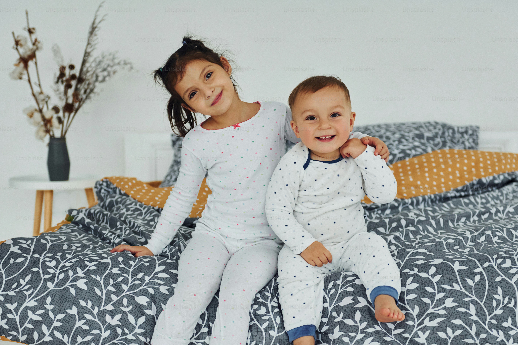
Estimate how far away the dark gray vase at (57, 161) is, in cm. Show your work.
Edge pixels: (58, 137), (58, 180)
Real size ≈ 21.5 cm
Size in the image = 180 − 137 = 43 px
Focal length ≈ 410 px
Depth = focal length × real size / size in the image = 410 × 21.5 / 43 = 205.0 cm
